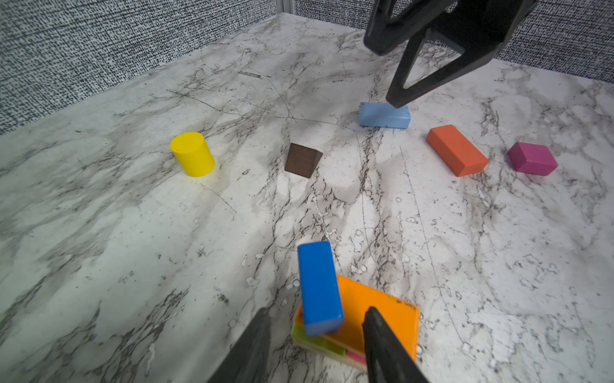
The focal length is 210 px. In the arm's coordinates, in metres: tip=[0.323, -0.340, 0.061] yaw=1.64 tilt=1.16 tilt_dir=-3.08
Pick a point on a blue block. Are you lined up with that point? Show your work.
Blue block: pixel (322, 310)
Going straight down, the gripper lands at: (314, 320)
Offset right in the picture ≈ 0.003 m
Offset up in the picture ≈ -0.001 m
Picture right, in the arm's axes = (cos(yaw), sin(yaw)) = (cos(1.64), sin(1.64)) = (-0.069, 0.998)
Picture up, in the arm's axes = (-sin(yaw), cos(yaw)) = (-0.998, -0.069)
Move = offset right * picture right + offset up * picture up = 0.003 * (-0.069, 0.998) + (-0.001) * (-0.998, -0.069) = (0.001, 0.003) m
Target = tip + move = (0.323, -0.340) + (0.001, 0.003) = (0.324, -0.337) m
Length of the move = sqrt(0.001^2 + 0.003^2) = 0.003 m
Lined up (within 0.02 m)? 0.003 < 0.02, so yes
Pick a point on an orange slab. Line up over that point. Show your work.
Orange slab: pixel (461, 156)
Going straight down, the gripper lands at: (314, 320)
Offset right in the picture ≈ 0.150 m
Offset up in the picture ≈ 0.146 m
Picture right, in the arm's axes = (cos(yaw), sin(yaw)) = (cos(1.64), sin(1.64)) = (-0.069, 0.998)
Picture up, in the arm's axes = (-sin(yaw), cos(yaw)) = (-0.998, -0.069)
Move = offset right * picture right + offset up * picture up = 0.150 * (-0.069, 0.998) + 0.146 * (-0.998, -0.069) = (-0.156, 0.140) m
Target = tip + move = (0.323, -0.340) + (-0.156, 0.140) = (0.167, -0.200) m
Length of the move = sqrt((-0.156)^2 + 0.140^2) = 0.210 m
Lined up already (within 0.02 m)? 0.210 >= 0.02, so no
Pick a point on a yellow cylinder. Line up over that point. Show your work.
Yellow cylinder: pixel (188, 145)
Going straight down, the gripper lands at: (314, 320)
Offset right in the picture ≈ -0.117 m
Offset up in the picture ≈ 0.141 m
Picture right, in the arm's axes = (cos(yaw), sin(yaw)) = (cos(1.64), sin(1.64)) = (-0.069, 0.998)
Picture up, in the arm's axes = (-sin(yaw), cos(yaw)) = (-0.998, -0.069)
Move = offset right * picture right + offset up * picture up = -0.117 * (-0.069, 0.998) + 0.141 * (-0.998, -0.069) = (-0.133, -0.126) m
Target = tip + move = (0.323, -0.340) + (-0.133, -0.126) = (0.190, -0.466) m
Length of the move = sqrt((-0.133)^2 + (-0.126)^2) = 0.183 m
Lined up already (within 0.02 m)? 0.183 >= 0.02, so no
